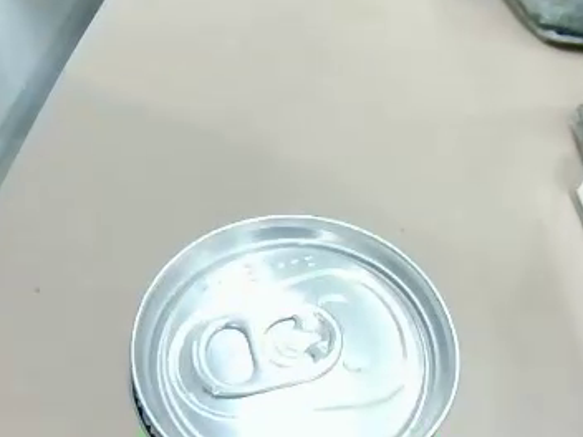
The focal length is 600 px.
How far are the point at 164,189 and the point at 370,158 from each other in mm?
111

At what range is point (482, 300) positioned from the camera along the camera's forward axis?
0.258 m

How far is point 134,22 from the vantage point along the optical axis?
1.447 ft

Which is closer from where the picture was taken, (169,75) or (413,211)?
(413,211)

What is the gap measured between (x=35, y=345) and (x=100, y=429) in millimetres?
54

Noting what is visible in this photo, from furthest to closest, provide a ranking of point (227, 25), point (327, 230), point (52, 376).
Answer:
point (227, 25), point (52, 376), point (327, 230)

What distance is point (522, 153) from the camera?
33.0cm

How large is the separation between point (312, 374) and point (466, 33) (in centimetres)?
39.1

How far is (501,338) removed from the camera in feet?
0.802

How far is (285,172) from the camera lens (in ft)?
1.036

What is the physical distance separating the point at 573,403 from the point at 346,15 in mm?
325

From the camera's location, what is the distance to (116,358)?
0.784ft

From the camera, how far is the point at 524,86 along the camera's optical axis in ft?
1.239

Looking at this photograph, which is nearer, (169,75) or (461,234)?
(461,234)

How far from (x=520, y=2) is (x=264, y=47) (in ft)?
0.698

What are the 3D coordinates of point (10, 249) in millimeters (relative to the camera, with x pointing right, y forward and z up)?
(-142, 282, -14)

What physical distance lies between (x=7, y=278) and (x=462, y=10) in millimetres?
383

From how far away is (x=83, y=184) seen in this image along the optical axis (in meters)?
0.314

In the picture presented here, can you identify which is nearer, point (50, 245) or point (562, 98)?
point (50, 245)

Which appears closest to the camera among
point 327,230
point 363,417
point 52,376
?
point 363,417

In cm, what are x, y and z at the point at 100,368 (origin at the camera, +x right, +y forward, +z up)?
(-7.9, 23.5, -6.2)

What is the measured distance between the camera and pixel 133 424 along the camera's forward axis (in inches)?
8.57

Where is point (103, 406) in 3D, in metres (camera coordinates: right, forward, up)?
(-0.075, 0.223, -0.075)
